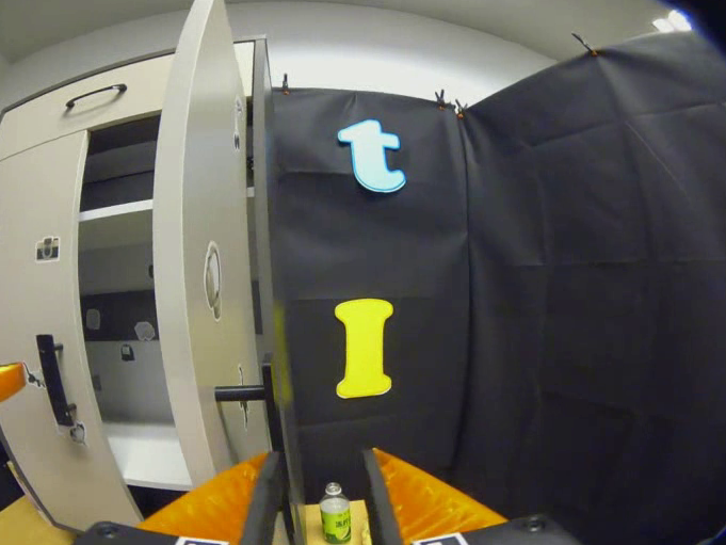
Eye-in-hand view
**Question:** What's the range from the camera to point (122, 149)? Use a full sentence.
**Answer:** In this image, the depth of point (122, 149) is roughly 0.428 metres.

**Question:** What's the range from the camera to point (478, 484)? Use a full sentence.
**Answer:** In this image, the depth of point (478, 484) is roughly 0.824 metres.

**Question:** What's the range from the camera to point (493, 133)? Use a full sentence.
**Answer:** In this image, the depth of point (493, 133) is roughly 0.918 metres.

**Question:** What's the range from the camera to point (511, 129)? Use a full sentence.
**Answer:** In this image, the depth of point (511, 129) is roughly 0.856 metres.

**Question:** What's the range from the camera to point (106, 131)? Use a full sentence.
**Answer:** In this image, the depth of point (106, 131) is roughly 0.350 metres.

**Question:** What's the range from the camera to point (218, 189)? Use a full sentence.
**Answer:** In this image, the depth of point (218, 189) is roughly 0.215 metres.

